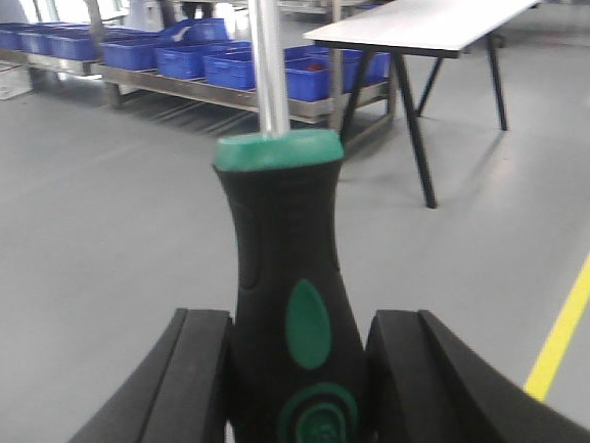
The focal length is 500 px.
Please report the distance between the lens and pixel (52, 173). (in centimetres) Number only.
288.4
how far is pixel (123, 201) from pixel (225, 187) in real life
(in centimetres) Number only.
257.4
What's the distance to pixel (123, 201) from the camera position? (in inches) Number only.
99.6
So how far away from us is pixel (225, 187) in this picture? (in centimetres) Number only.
9.9
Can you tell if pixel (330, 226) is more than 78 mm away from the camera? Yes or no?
yes
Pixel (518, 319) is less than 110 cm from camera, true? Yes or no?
no
